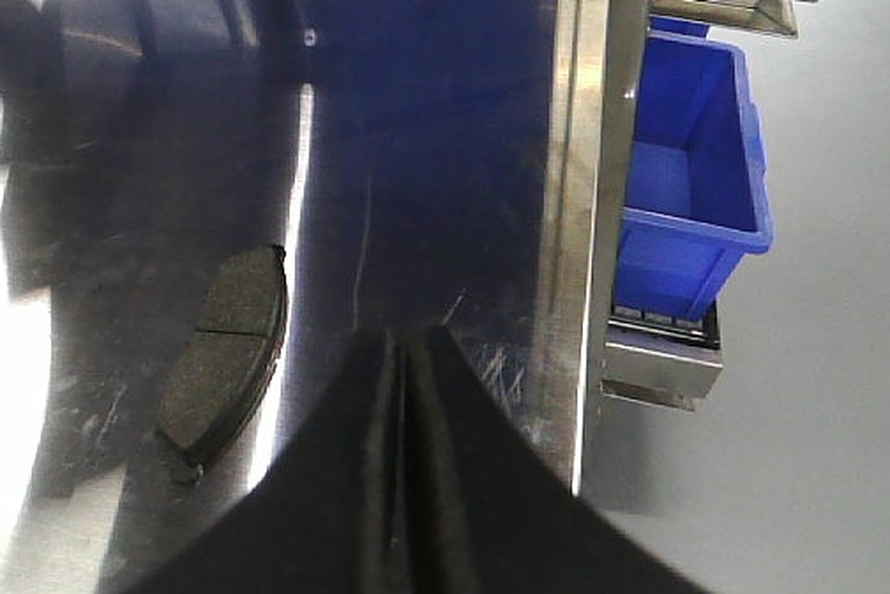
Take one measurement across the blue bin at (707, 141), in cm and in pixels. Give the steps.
Real size: about 36.6 cm
Edges: (685, 316), (720, 45)
Size in pixels = sqrt((720 - 685)^2 + (316 - 45)^2) = 273 px
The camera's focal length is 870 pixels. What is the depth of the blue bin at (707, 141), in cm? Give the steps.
Distance from the camera = focal length * real size / size in pixels = 870 * 36.6 / 273 = 116.6 cm
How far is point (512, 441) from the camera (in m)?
0.087
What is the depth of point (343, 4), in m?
0.569
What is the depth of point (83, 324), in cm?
39.3
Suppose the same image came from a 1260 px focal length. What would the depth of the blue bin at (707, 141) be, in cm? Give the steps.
Distance from the camera = focal length * real size / size in pixels = 1260 * 36.6 / 273 = 168.9 cm
